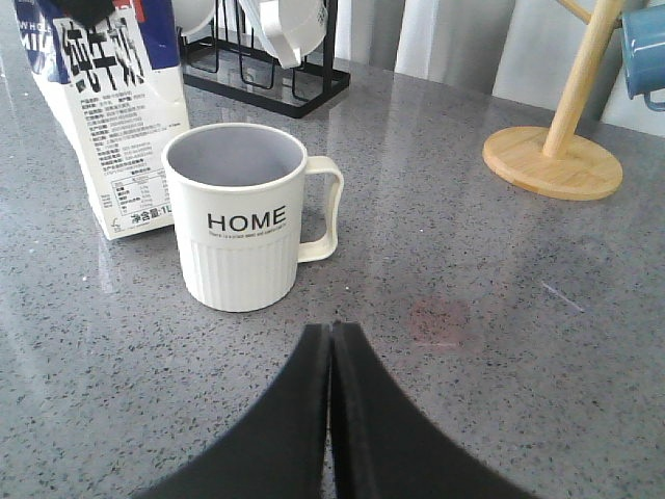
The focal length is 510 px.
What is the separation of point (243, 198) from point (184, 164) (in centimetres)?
6.2

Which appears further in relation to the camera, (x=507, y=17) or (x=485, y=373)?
(x=507, y=17)

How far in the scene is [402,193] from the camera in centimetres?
46.2

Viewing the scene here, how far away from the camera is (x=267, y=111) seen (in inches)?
22.57

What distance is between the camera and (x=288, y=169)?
32.8 cm

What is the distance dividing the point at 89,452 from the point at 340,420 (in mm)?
216

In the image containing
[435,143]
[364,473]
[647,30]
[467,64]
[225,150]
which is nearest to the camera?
[364,473]

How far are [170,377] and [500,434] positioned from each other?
7.20 inches

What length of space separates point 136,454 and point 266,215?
137 mm

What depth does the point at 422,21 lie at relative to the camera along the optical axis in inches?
26.50

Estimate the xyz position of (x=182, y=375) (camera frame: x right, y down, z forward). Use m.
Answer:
(-0.083, 0.078, 0.290)

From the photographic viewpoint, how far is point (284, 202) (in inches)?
11.52

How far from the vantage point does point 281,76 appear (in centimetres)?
64.8

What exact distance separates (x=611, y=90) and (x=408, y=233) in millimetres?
386

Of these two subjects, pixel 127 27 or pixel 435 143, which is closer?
pixel 127 27

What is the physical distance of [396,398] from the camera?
8.1cm

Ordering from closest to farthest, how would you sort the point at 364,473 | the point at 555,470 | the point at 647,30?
the point at 364,473, the point at 555,470, the point at 647,30

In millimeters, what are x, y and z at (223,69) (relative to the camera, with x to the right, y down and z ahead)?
(-134, -214, 655)

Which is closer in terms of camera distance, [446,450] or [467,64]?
[446,450]

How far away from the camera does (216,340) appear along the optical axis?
31.2 centimetres

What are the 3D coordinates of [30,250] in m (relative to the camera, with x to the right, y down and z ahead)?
(-0.211, 0.009, 0.366)

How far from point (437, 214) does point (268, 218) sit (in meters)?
0.197

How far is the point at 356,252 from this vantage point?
1.281 ft
